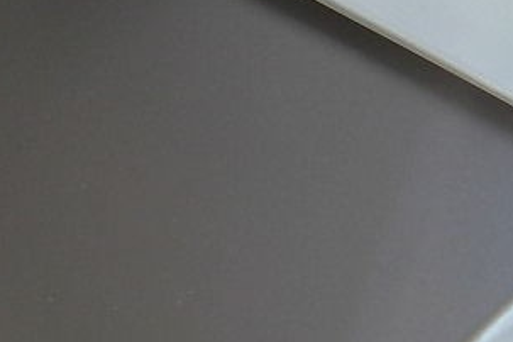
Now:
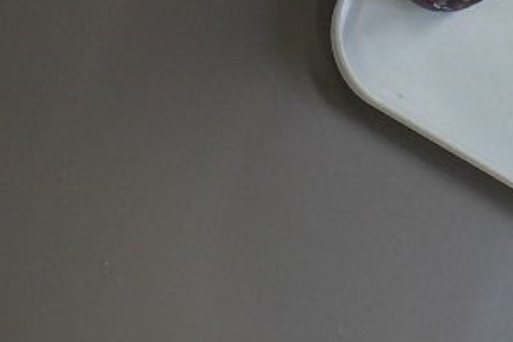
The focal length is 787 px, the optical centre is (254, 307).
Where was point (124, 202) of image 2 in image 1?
out of view
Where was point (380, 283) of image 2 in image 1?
[283, 176]
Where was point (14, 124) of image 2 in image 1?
out of view
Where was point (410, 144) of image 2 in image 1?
[308, 15]
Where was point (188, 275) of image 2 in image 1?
[53, 175]
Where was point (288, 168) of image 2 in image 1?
[163, 47]
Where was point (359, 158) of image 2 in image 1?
[248, 33]
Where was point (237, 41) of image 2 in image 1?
out of view
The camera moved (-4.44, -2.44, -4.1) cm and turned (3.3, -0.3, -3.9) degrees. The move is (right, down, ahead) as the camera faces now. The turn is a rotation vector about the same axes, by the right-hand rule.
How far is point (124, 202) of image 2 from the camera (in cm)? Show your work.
In image 1: out of view, so can't triangulate
Depth ≈ 33.7 cm
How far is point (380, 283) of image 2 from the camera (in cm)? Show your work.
In image 1: (283, 176)
Lens distortion: small
With the camera's turn undone = (283, 176) rotated by (-3.3, 0.3, 3.9) degrees = (294, 225)
Parallax in x = 294 - 380 = -86 px
Pixels from centre = 294 - 254 = 40 px
Depth = (focal length * move right - pixels from centre * move ahead) / parallax = (787 * (-4.44) - 40 * (-4.1)) / (-86) = (-3494.28 - (-164)) / (-86) = -3330.28 / (-86) = 38.7 cm
